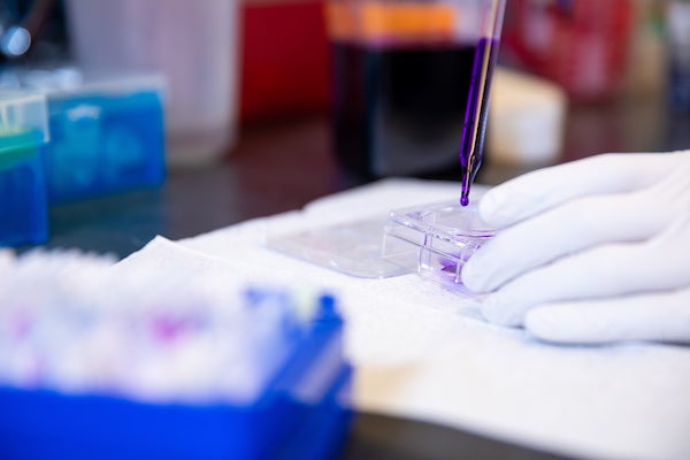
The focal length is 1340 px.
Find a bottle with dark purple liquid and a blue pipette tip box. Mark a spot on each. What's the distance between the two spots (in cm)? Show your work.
Bottle with dark purple liquid: pixel (401, 107), depth ~ 94.6 cm
Blue pipette tip box: pixel (100, 131), depth ~ 87.6 cm
Gap in the image plane ~ 20.2 cm
Depth gap = 94.6 - 87.6 = 7.0 cm
Distance = sqrt(gap in the image plane**2 + depth gap**2) = sqrt(20.2**2 + 7.0**2) = 21.4 cm
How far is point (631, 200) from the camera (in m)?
0.64
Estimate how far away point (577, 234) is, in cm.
64.2
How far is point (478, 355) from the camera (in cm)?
63.6
